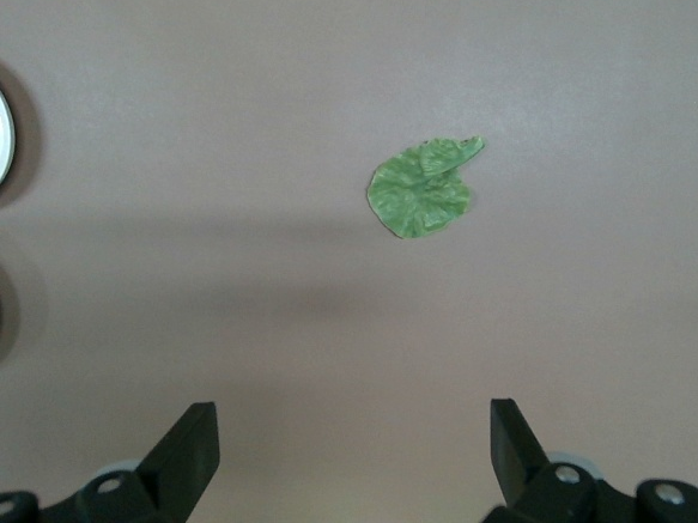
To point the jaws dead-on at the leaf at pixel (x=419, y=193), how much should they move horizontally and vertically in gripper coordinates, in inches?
It's 2.1 in right and 2.6 in up in the gripper's frame.
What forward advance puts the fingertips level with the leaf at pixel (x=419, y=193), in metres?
Estimated 0.392 m.
